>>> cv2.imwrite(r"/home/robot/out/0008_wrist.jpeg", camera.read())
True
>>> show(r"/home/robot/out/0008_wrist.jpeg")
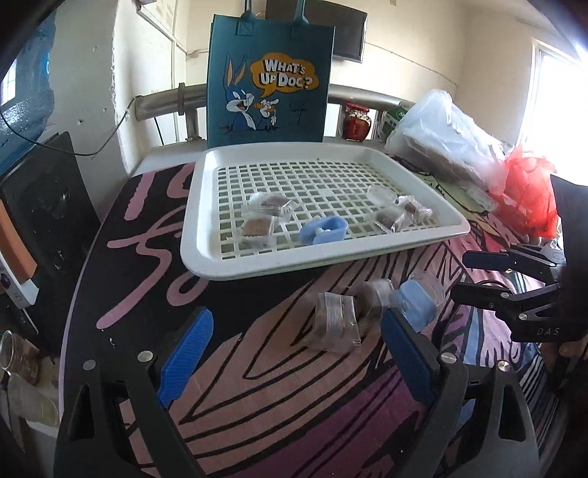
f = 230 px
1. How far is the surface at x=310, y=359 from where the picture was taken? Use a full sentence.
Looking through the camera, the surface at x=310, y=359 is about 137mm away.
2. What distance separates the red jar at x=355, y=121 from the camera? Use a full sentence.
The red jar at x=355, y=121 is at a depth of 511mm.
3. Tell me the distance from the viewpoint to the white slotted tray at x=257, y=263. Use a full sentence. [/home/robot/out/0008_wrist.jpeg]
From the lens, the white slotted tray at x=257, y=263 is about 148mm away.
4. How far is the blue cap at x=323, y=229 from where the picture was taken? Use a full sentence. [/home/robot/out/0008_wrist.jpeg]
From where the picture was taken, the blue cap at x=323, y=229 is about 199mm away.
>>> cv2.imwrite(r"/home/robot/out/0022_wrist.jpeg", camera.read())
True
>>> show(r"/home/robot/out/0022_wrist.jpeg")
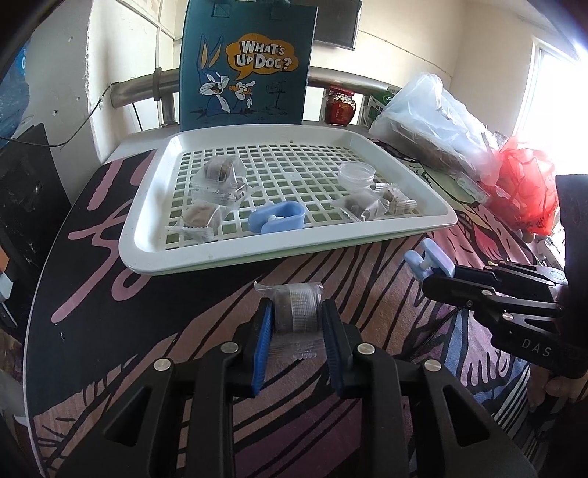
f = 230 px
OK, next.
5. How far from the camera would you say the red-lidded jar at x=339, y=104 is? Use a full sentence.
In this image, the depth of the red-lidded jar at x=339, y=104 is roughly 472mm.
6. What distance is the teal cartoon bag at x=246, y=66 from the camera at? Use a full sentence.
From the viewpoint of this photo, the teal cartoon bag at x=246, y=66 is 325mm away.
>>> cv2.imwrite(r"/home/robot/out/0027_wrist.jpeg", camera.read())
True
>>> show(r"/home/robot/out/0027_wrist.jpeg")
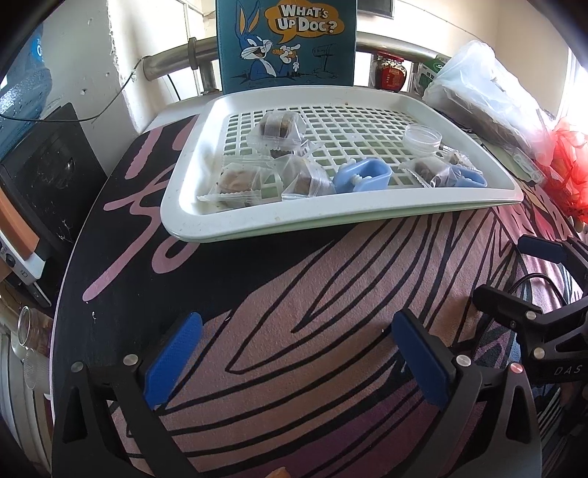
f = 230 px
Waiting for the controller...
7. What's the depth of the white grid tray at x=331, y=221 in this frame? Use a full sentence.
The depth of the white grid tray at x=331, y=221 is 110mm.
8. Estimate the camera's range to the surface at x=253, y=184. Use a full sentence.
The camera sees the surface at x=253, y=184 at a depth of 134mm.
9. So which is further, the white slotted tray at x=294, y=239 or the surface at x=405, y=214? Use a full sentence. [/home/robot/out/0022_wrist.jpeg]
Comparing how far the white slotted tray at x=294, y=239 and the surface at x=405, y=214 are from the camera, the farther is the surface at x=405, y=214.
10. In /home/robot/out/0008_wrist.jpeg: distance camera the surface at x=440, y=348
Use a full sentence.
The distance from the camera to the surface at x=440, y=348 is 143mm.
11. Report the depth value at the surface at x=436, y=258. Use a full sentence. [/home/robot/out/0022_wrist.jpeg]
The surface at x=436, y=258 appears at a camera distance of 140mm.
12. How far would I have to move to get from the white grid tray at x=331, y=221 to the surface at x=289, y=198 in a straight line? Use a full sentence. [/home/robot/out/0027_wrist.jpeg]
The distance separating the white grid tray at x=331, y=221 and the surface at x=289, y=198 is roughly 31mm.
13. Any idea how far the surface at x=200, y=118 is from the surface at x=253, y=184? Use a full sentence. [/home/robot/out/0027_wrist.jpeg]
The 3D distance between the surface at x=200, y=118 and the surface at x=253, y=184 comes to 137mm.
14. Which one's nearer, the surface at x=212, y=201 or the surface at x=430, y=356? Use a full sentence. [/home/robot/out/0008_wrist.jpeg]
Of the surface at x=212, y=201 and the surface at x=430, y=356, the camera is closer to the surface at x=430, y=356.
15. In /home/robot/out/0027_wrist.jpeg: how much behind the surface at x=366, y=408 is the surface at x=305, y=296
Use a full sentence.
Relative to the surface at x=366, y=408, the surface at x=305, y=296 is further back by 38mm.
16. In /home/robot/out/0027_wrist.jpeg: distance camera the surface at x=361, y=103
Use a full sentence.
The camera sees the surface at x=361, y=103 at a depth of 275mm.
